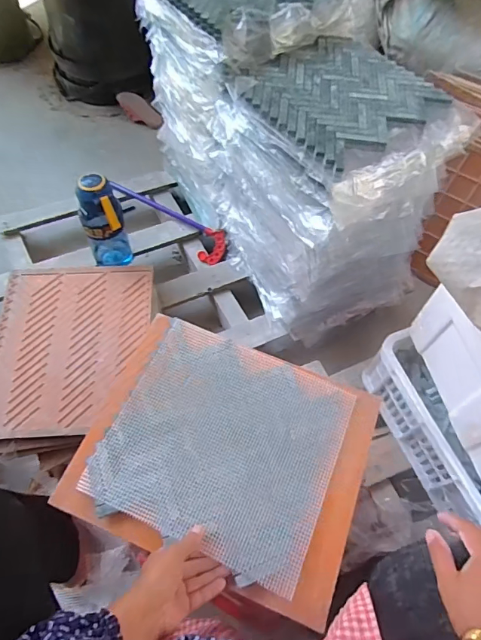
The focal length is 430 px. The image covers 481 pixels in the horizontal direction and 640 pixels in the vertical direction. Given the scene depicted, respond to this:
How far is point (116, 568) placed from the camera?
0.716 m

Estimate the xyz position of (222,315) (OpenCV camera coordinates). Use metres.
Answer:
(-0.040, -0.011, 0.934)

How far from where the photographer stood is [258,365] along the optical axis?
62.1 cm

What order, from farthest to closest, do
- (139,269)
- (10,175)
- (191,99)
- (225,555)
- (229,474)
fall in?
(10,175) → (139,269) → (191,99) → (229,474) → (225,555)

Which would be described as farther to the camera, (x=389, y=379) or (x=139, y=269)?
(x=139, y=269)

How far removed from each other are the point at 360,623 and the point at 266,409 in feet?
0.849

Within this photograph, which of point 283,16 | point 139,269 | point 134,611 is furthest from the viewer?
point 139,269

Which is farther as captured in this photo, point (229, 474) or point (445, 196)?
point (445, 196)

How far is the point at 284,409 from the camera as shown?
0.594m

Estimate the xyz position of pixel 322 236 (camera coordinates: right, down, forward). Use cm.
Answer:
(12.3, -12.6, 64.8)

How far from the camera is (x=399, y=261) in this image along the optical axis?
0.916 m

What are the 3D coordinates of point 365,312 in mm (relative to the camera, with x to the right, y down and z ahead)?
(273, -16, 940)

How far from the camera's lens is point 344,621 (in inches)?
16.52

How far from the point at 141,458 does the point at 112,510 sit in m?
0.066

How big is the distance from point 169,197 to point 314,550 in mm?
839

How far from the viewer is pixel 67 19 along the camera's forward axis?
40.65 inches

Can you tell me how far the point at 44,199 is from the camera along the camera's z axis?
1.090 metres

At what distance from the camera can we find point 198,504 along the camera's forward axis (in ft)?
1.711

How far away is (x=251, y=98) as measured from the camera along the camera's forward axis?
64.9 centimetres

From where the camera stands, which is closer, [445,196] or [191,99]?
[191,99]

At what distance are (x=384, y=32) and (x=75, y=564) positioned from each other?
1255 millimetres

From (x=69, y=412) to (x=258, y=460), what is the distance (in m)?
0.332

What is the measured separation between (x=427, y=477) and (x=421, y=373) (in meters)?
0.182
